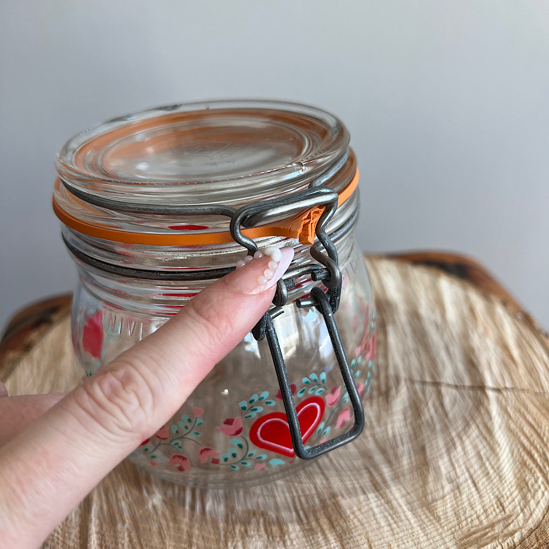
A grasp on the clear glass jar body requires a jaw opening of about 99 millimetres.
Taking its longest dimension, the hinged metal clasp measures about 76 millimetres.
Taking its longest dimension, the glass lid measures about 100 millimetres.
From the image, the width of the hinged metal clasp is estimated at 26 millimetres.
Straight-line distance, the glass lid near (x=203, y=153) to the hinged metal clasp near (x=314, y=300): 69 millimetres.
